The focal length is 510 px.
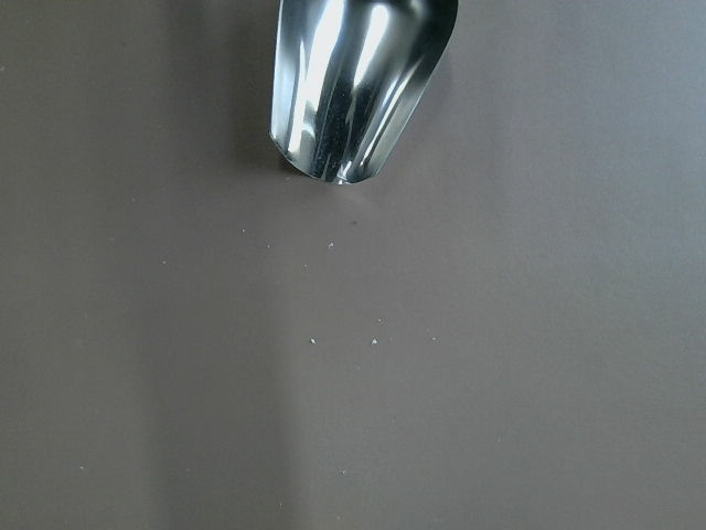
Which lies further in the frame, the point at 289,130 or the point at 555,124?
the point at 555,124

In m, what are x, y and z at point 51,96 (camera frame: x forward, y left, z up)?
(0.321, 0.191, 0.105)

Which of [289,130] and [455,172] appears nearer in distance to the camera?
[289,130]

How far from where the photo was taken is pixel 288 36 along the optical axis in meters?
0.287

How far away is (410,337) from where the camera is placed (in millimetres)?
328

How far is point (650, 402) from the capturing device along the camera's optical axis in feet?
1.081

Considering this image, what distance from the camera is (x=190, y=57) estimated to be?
319mm

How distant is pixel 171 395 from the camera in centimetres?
33.1

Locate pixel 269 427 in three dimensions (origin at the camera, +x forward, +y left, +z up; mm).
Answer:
(332, 55, -107)

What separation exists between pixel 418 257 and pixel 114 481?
0.247 metres

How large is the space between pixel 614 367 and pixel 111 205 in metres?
0.338

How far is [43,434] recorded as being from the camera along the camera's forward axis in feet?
1.090

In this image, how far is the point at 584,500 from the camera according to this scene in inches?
13.13

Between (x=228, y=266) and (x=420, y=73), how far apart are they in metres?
0.165

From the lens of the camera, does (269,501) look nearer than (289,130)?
No

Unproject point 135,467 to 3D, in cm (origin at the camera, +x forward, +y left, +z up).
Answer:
(33.3, 14.3, -13.4)

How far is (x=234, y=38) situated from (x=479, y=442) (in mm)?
301

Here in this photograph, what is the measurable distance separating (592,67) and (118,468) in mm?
398

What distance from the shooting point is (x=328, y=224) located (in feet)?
1.064

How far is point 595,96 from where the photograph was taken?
31.9 cm

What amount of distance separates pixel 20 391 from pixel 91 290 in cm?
8.2
